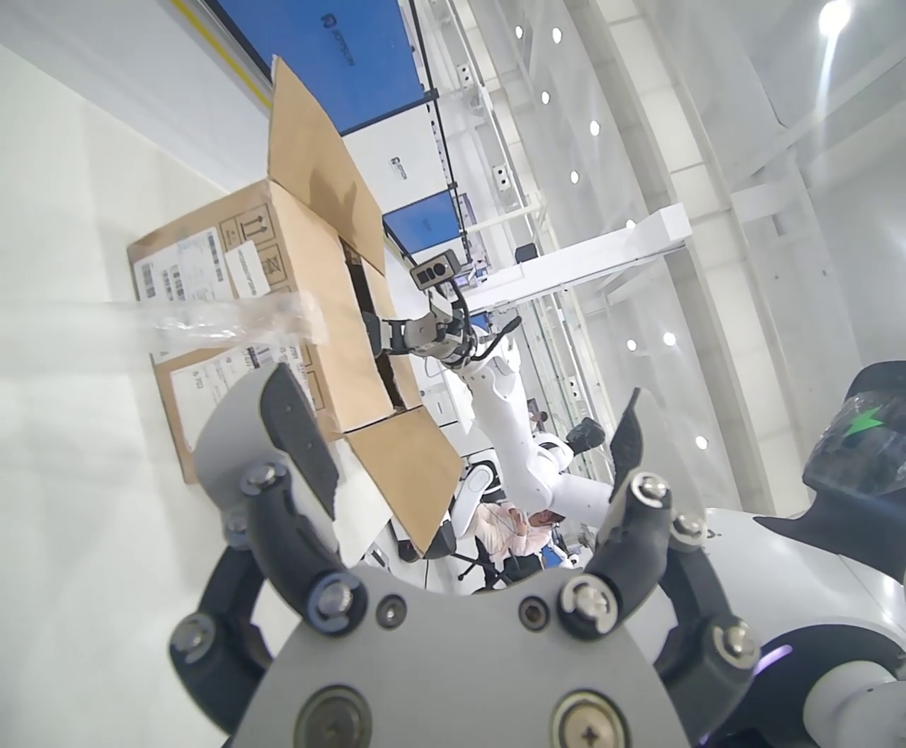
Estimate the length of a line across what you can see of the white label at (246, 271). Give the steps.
Real span ≈ 4.6 cm
Edges: (238, 246), (256, 297)
Span in pixels = sqrt((256 - 238)^2 + (297 - 246)^2) = 54 px
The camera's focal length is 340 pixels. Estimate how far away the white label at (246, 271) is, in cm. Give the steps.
Depth = focal length * real span / span in pixels = 340 * 4.6 / 54 = 29.0 cm
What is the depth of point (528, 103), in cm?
548.2
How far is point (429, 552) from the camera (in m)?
2.07
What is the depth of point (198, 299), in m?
0.28
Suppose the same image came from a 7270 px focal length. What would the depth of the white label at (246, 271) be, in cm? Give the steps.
Depth = focal length * real span / span in pixels = 7270 * 4.6 / 54 = 619.3 cm
